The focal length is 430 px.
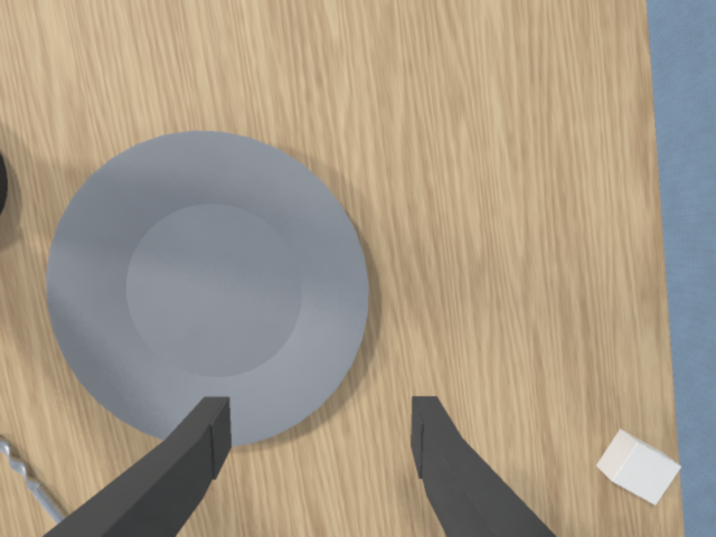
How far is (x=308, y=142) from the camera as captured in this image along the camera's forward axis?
0.884ft

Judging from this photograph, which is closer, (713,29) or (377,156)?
(377,156)

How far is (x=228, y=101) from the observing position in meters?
0.266

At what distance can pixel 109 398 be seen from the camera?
0.269 m

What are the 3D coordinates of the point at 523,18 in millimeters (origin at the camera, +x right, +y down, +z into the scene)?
(102, -155, 264)

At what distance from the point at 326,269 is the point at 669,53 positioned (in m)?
1.398

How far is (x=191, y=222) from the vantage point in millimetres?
269

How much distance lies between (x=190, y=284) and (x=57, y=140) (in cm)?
12.2

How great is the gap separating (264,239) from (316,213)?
0.039 m

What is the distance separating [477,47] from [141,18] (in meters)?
0.208

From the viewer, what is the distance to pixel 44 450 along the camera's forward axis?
28.8cm

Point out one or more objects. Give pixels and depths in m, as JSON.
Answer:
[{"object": "block", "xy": [638, 467], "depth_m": 0.275}, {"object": "plate", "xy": [207, 284], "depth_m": 0.274}]

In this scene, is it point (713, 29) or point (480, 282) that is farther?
point (713, 29)

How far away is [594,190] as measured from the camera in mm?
275

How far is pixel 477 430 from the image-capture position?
0.290 metres

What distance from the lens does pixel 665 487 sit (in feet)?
0.907

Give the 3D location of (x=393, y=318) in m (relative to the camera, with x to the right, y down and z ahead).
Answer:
(0.023, 0.033, 0.282)

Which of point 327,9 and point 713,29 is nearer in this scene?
point 327,9
